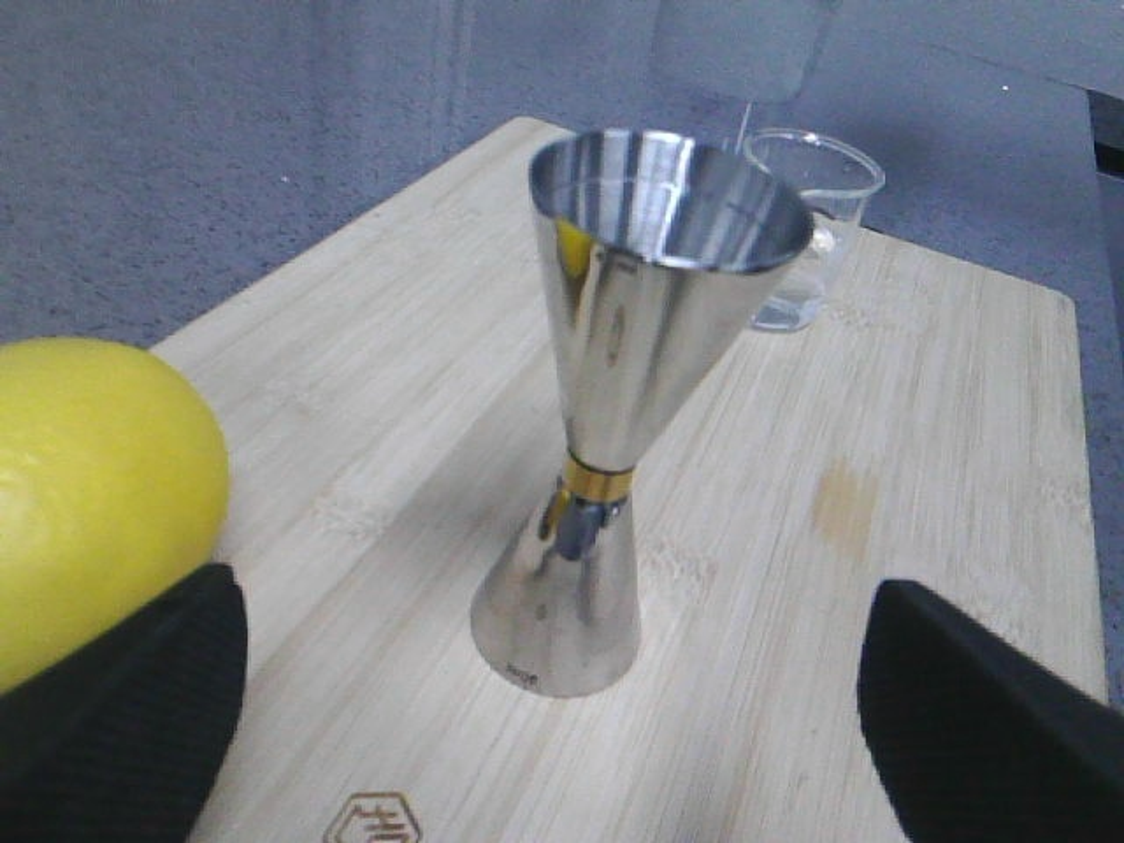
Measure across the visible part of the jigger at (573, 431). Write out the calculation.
Actual span: about 12.1 cm
Edges: (481, 654), (694, 142)
Apparent span = sqrt((694 - 481)^2 + (654 - 142)^2) = 555 px
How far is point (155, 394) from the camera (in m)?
0.173
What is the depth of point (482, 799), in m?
0.172
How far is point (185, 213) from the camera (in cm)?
35.9
